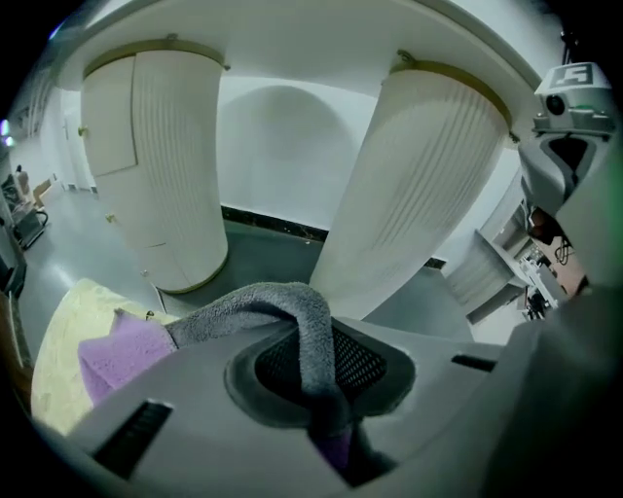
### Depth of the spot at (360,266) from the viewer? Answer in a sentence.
The depth is 0.345 meters.

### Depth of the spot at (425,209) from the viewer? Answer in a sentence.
The depth is 0.216 meters.

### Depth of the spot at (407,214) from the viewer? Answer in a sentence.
The depth is 0.235 meters.

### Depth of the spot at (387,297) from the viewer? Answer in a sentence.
The depth is 0.413 meters.

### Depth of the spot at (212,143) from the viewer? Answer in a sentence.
The depth is 0.322 meters.

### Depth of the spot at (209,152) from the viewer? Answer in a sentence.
The depth is 0.323 meters.

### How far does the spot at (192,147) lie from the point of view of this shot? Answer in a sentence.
I'd estimate 0.252 meters.

